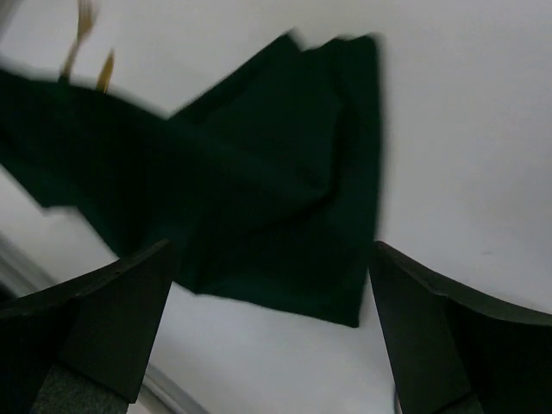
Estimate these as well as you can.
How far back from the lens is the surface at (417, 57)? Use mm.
398
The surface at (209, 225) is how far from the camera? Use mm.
423
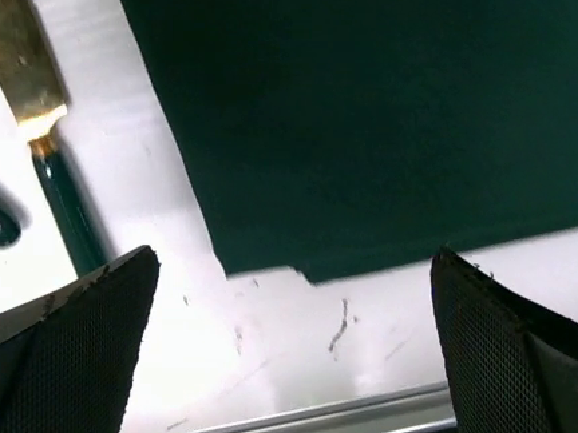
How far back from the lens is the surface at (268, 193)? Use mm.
195
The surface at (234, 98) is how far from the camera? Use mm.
167
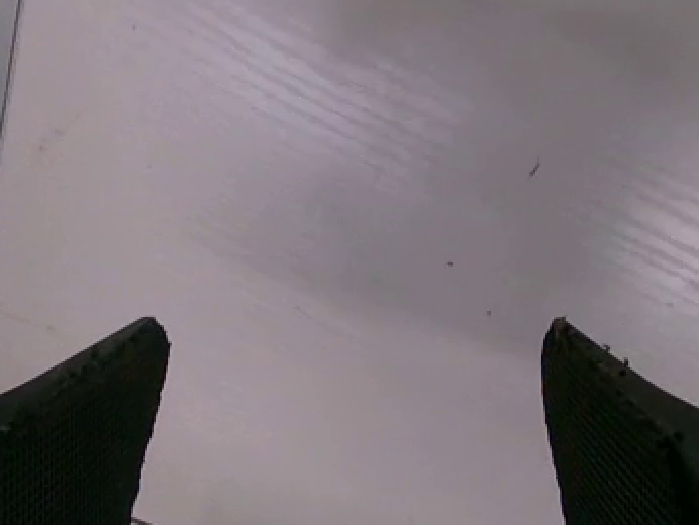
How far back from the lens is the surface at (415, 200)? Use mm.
211
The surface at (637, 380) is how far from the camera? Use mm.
112
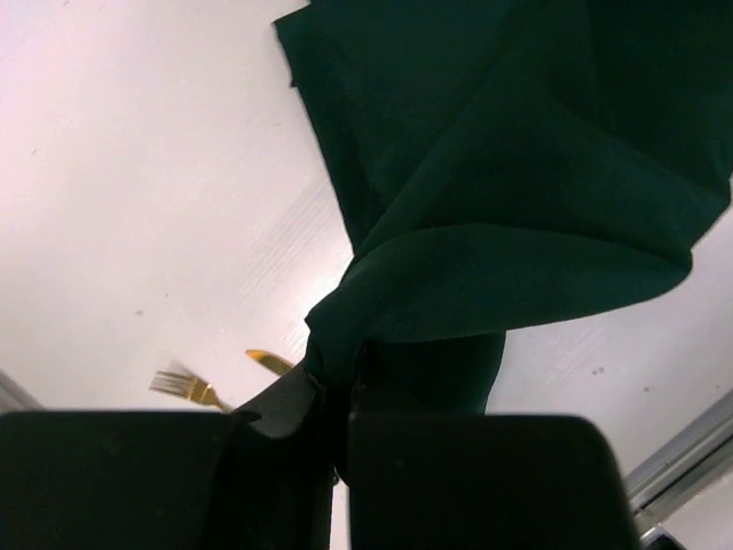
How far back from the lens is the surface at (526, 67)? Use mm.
303
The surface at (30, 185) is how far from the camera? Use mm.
402
